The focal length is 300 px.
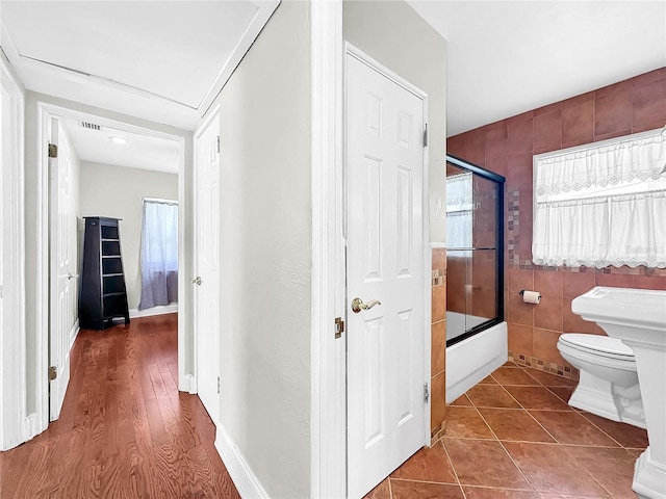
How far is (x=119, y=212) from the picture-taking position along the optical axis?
4398mm

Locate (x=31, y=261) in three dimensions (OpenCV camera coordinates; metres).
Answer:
(-1.78, 0.07, 1.75)

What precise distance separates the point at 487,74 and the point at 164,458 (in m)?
3.25

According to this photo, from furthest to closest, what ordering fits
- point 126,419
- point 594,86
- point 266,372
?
point 594,86, point 126,419, point 266,372

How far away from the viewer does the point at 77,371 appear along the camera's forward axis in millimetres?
2598

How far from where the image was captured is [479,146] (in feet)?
10.4

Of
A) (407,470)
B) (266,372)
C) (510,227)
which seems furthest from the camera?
(510,227)

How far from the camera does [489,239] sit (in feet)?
9.60

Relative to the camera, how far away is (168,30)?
128 centimetres

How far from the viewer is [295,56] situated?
105 centimetres

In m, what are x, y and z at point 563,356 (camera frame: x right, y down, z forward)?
(1.72, 0.80, 2.22)

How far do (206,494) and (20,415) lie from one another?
1.24 m

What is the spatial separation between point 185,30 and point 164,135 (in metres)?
1.15

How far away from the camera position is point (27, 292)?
5.69 feet

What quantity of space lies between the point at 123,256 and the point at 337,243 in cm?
467

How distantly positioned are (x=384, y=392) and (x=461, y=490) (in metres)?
0.57

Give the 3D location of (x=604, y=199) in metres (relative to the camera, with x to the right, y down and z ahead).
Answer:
(2.16, -0.40, 2.37)

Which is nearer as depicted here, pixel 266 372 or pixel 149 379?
pixel 266 372

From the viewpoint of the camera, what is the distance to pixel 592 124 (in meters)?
2.43

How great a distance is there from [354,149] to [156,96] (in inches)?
54.6

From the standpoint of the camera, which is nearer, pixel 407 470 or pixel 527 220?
pixel 407 470

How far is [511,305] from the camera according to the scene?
2.90m

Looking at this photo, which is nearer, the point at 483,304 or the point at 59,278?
the point at 59,278
